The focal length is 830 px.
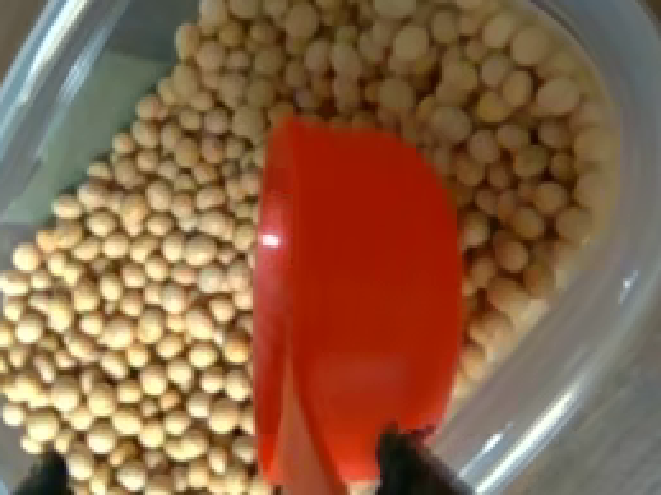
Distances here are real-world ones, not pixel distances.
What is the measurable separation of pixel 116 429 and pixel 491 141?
0.099m

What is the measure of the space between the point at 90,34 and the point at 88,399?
3.09 inches

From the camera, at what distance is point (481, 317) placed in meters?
0.161

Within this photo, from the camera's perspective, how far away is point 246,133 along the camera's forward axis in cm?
18.1

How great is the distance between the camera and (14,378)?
184 millimetres

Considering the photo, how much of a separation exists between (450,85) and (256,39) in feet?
0.141

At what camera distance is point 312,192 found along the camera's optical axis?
0.132m

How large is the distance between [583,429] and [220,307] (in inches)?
3.49

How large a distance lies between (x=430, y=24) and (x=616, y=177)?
49mm

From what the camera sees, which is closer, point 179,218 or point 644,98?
point 644,98

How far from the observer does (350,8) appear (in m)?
0.168

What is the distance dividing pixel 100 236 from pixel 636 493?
0.134 m

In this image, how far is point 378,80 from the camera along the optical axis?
167 millimetres

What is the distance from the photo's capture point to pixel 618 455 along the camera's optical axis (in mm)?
199

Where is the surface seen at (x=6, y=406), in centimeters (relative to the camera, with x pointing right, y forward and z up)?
(-7.6, 18.5, -3.7)

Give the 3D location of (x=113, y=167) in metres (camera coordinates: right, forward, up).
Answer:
(-0.051, 0.187, 0.019)

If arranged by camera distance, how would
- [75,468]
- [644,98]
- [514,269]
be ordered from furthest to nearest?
[75,468], [514,269], [644,98]

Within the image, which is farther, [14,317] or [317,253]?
[14,317]

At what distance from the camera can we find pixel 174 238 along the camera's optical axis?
0.183 m

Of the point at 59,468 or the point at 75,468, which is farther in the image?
the point at 75,468

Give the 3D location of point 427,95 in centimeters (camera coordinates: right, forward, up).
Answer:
(1.8, 16.3, 2.9)

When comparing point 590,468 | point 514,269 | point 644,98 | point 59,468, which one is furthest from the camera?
point 590,468

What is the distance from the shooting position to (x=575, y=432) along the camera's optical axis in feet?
0.661
